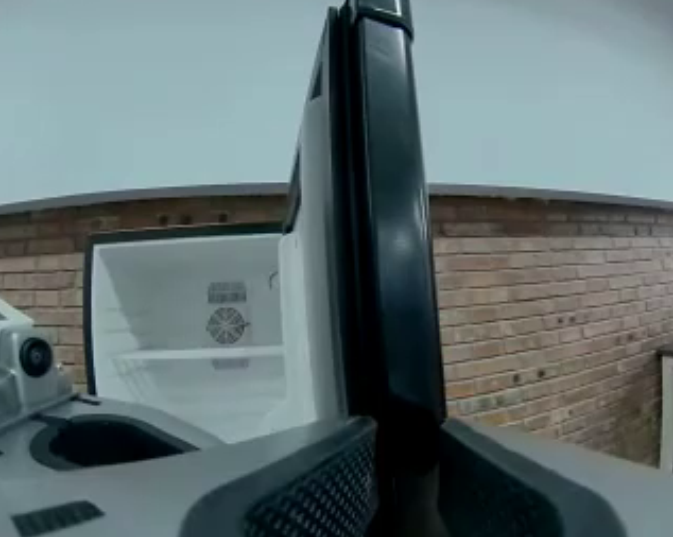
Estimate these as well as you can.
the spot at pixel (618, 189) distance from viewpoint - 925 mm.
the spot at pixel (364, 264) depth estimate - 112 mm.
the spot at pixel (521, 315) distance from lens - 984 mm.
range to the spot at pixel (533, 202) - 1037 mm.
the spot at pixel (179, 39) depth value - 923 mm.
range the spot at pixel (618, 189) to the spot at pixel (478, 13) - 914 mm.
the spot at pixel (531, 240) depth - 1018 mm.
